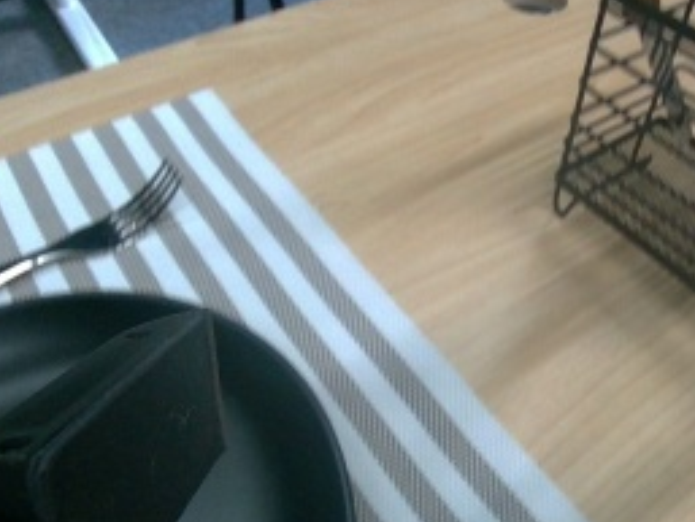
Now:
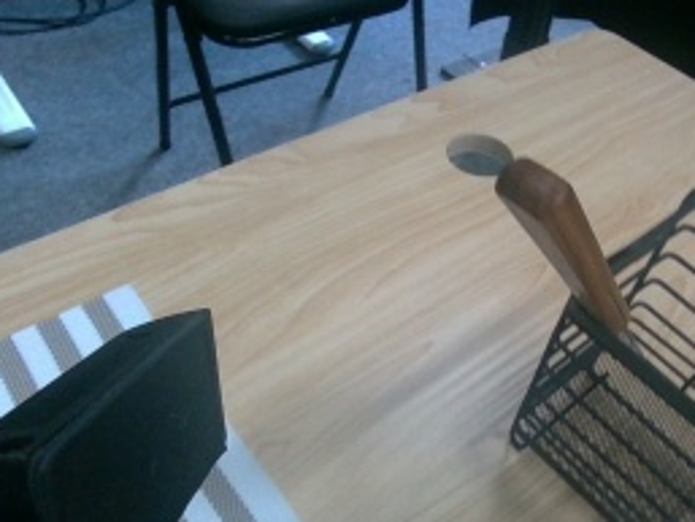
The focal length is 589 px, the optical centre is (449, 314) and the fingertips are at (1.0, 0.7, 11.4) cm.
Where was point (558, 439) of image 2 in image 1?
[611, 200]
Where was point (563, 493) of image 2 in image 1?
[606, 249]
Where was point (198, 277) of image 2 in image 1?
[272, 84]
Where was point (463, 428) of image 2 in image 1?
[510, 199]
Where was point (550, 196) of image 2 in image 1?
out of view
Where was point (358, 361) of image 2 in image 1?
[413, 148]
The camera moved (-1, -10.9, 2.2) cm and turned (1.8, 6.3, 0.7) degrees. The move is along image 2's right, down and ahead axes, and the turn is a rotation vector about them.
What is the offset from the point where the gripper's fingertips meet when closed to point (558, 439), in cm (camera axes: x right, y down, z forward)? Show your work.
Match in image 1: (611, 200)
Lens distortion: small
Corrected for the turn = (611, 200) rotated by (-1.8, -6.3, -0.7) degrees = (541, 220)
Shift in y = 220 - 439 = -219 px
Pixels from centre = 220 - 314 = -94 px
Depth = (focal length * move down - pixels from centre * move ahead) / shift = (589 * (-10.9) - (-94) * 2.2) / (-219) = (-6420.1 - (-206.8)) / (-219) = -6213.3 / (-219) = 28.4 cm
Right of the camera = (x - centre x) * depth / focal length = (558 - 449) * 28.4 / 589 = 5.3 cm
Down from the camera = (y - centre y) * depth / focal length = (439 - 314) * 28.4 / 589 = 6.0 cm
From the fingertips = (right, down, depth) - fingertips = (5.3, 6.0, 28.4) - (1.0, 0.7, 11.4) = (4.3, 5.3, 17.0) cm
Between the fingers? no
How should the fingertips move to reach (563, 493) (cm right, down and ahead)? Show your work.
Match in image 1: (606, 249)
Lens distortion: small
Corrected for the turn = (606, 249) rotated by (-1.8, -6.3, -0.7) degrees = (537, 267)
Shift in y = 267 - 493 = -226 px
Pixels from centre = 267 - 314 = -47 px
Depth = (focal length * move down - pixels from centre * move ahead) / shift = (589 * (-10.9) - (-47) * 2.2) / (-226) = (-6420.1 - (-103.4)) / (-226) = -6316.7 / (-226) = 27.9 cm
Right of the camera = (x - centre x) * depth / focal length = (563 - 449) * 27.9 / 589 = 5.4 cm
Down from the camera = (y - centre y) * depth / focal length = (493 - 314) * 27.9 / 589 = 8.5 cm
From the fingertips = (right, down, depth) - fingertips = (5.4, 8.5, 27.9) - (1.0, 0.7, 11.4) = (4.4, 7.8, 16.5) cm
Between the fingers? no
